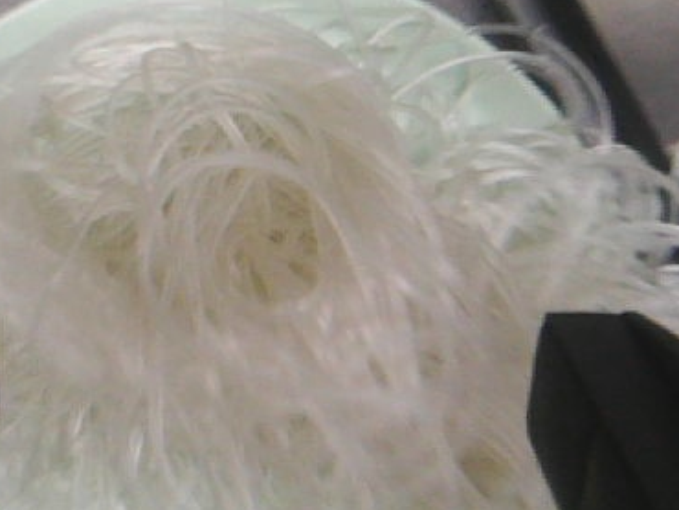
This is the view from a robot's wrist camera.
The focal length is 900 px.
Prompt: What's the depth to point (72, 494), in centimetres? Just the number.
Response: 19.3

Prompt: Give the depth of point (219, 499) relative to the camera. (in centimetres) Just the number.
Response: 19.1

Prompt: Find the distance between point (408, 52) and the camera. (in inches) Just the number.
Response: 8.7

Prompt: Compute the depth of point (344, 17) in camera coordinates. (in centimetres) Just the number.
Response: 22.0

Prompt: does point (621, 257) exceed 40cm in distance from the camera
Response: No

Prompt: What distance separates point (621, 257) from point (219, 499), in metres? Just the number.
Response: 0.103

